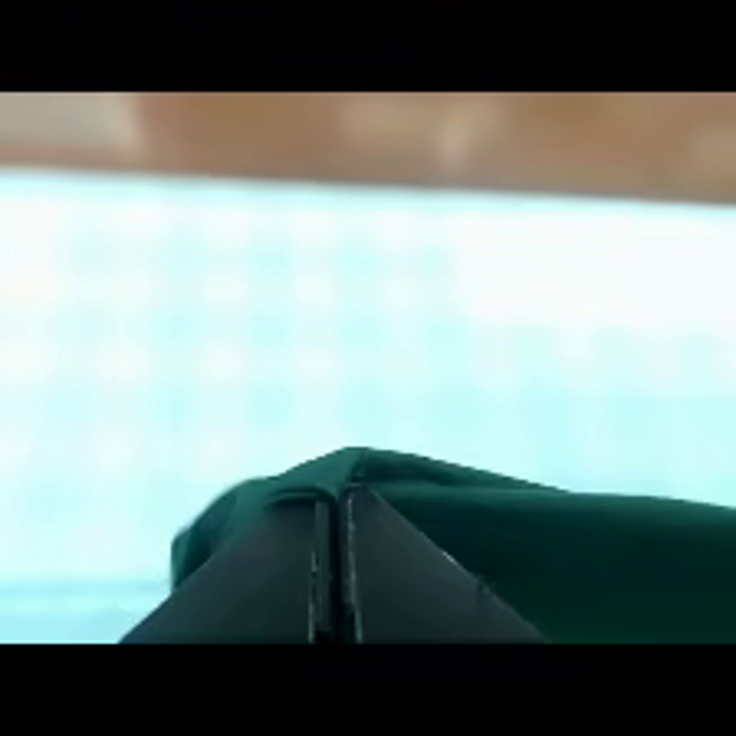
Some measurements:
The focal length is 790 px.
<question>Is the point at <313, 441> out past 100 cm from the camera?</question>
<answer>no</answer>
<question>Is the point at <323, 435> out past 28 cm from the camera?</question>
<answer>yes</answer>
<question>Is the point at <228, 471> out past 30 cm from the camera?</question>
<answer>yes</answer>
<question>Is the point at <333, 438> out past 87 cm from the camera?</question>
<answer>no</answer>
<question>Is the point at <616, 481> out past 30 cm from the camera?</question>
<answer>yes</answer>
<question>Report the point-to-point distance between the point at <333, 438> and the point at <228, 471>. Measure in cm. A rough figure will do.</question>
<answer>8 cm</answer>
